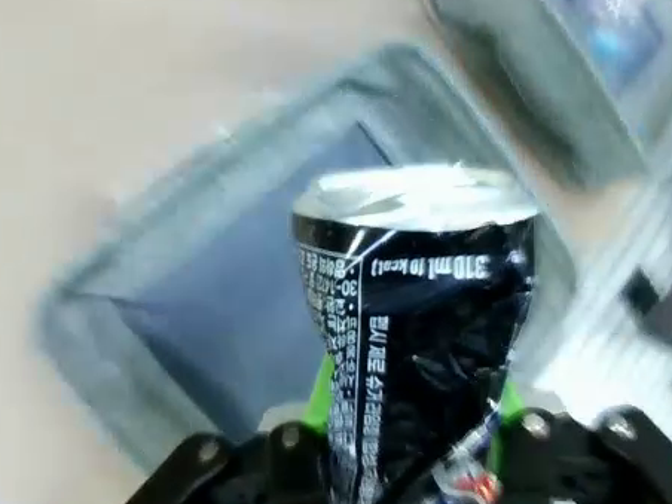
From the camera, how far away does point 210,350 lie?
33.6cm

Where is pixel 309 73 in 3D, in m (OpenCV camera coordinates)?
(-0.018, -0.128, 0.373)

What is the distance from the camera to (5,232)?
0.307m

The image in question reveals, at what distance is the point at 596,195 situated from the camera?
0.442 metres

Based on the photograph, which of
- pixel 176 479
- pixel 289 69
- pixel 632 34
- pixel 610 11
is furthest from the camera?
pixel 632 34

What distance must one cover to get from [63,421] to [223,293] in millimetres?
140

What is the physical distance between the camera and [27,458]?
0.993ft

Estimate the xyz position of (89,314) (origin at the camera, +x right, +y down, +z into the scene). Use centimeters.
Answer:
(-15.6, 4.1, 31.8)

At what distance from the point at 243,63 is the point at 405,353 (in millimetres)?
313

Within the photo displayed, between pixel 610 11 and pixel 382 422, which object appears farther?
pixel 610 11

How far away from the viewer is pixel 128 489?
12.65 inches

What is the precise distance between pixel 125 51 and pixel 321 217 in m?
0.304

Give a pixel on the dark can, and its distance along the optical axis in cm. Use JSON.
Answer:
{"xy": [417, 290], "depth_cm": 9.3}

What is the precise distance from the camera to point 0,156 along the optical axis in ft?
1.009

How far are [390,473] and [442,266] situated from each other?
44mm

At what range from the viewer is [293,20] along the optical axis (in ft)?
1.218

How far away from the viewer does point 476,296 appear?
0.094m

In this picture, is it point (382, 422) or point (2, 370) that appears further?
point (2, 370)
